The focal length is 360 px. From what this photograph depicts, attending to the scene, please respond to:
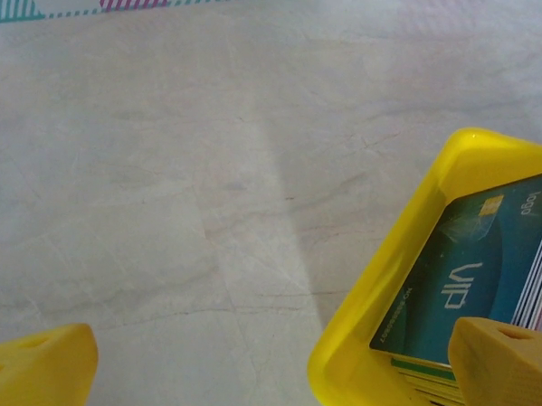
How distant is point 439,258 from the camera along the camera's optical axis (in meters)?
0.147

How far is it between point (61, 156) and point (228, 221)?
144mm

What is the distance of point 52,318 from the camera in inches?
6.76

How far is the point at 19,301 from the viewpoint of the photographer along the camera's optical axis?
0.180 metres

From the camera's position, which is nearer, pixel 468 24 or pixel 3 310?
pixel 3 310

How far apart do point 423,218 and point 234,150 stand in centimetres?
12.0

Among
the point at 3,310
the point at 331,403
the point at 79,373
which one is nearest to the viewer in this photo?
the point at 79,373

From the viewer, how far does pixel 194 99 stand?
0.271 metres

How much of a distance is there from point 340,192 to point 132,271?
11.8 centimetres

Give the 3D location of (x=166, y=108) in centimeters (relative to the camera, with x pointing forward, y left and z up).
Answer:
(26.9, 8.0, 7.2)

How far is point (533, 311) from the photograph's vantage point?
10.1 cm

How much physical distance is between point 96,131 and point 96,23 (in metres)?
0.201

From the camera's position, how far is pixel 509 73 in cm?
23.9

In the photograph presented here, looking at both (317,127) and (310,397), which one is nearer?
(310,397)

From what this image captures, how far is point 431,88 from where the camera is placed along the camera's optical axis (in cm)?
24.1

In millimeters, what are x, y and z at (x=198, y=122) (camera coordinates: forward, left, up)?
(253, 51, 57)

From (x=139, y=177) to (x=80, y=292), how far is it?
79 mm

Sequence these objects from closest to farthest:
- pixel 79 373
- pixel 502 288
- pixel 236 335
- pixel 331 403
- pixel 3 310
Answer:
pixel 79 373 → pixel 502 288 → pixel 331 403 → pixel 236 335 → pixel 3 310

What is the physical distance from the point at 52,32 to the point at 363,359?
17.63 inches

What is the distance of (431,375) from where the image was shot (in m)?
0.117

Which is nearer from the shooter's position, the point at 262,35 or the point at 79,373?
the point at 79,373

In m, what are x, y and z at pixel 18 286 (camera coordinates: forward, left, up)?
(0.186, 0.135, -0.045)

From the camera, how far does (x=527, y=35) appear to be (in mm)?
263
